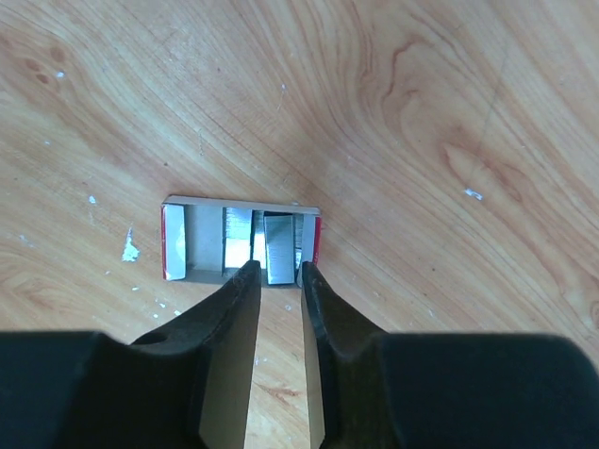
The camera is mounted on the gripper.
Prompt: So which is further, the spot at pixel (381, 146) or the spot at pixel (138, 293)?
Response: Looks like the spot at pixel (138, 293).

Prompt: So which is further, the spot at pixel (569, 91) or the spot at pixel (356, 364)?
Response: Looks like the spot at pixel (569, 91).

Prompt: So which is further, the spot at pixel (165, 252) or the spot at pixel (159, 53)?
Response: Looks like the spot at pixel (165, 252).

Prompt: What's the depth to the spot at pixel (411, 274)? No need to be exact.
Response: I'd say 0.18 m.

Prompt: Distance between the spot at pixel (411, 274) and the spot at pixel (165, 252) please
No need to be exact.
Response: Just about 0.12 m.

